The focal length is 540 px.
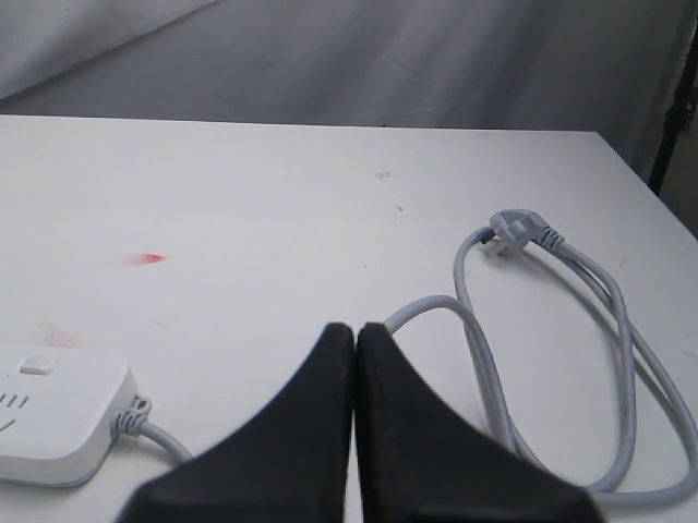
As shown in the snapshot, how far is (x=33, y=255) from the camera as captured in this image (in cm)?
43.7

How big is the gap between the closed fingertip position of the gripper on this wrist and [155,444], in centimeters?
22.2

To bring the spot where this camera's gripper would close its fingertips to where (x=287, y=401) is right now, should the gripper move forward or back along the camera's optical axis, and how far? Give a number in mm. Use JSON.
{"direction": "back", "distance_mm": 39}

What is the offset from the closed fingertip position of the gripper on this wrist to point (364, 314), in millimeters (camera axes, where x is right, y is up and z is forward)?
(12, -21, 273)

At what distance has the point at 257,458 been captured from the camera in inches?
2.52

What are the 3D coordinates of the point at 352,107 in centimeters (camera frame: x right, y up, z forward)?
(1.0, 23.5, 95.1)

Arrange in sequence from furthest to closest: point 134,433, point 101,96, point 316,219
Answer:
1. point 101,96
2. point 316,219
3. point 134,433

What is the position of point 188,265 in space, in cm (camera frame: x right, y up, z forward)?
(-12.8, -2.0, 43.3)

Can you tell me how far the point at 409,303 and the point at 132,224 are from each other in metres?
0.26

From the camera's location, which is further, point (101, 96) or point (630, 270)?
point (101, 96)

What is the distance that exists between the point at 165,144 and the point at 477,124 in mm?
570

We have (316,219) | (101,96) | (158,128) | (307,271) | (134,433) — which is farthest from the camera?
(101,96)

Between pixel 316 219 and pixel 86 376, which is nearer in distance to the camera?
pixel 86 376

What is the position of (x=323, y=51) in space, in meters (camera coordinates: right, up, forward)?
(-0.039, 0.314, 0.898)

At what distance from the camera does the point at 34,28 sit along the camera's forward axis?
86.4cm

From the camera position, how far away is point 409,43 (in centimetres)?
89.4

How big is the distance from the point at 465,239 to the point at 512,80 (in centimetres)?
55.5

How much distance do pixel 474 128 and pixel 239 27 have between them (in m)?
0.44

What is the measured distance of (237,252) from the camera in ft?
1.48

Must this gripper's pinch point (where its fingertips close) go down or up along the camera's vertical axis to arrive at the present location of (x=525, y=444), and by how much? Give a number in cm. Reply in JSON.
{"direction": "down", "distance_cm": 8.1}

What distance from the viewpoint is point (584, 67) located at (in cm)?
91.4

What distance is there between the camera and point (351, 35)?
88.5cm

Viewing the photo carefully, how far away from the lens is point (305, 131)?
2.203ft

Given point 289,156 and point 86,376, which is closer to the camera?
point 86,376

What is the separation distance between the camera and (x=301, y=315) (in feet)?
1.28

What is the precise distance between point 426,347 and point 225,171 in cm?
31.1

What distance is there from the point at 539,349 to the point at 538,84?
0.69 metres
